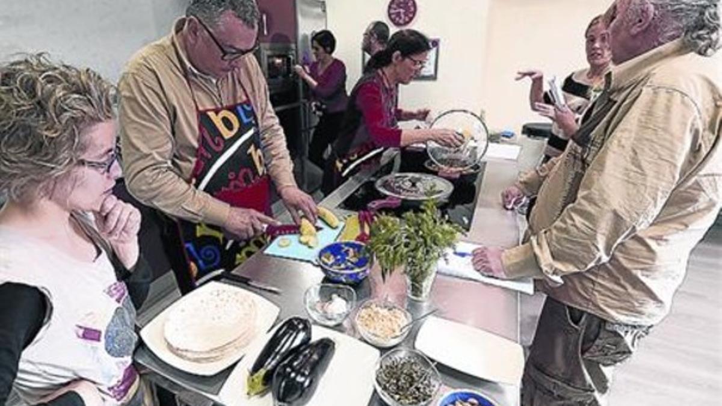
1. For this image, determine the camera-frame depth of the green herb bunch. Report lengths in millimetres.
1216mm from the camera.
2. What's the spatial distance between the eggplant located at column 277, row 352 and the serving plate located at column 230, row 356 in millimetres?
About 113mm apart.
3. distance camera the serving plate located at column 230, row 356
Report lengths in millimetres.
I'd say 1094mm.
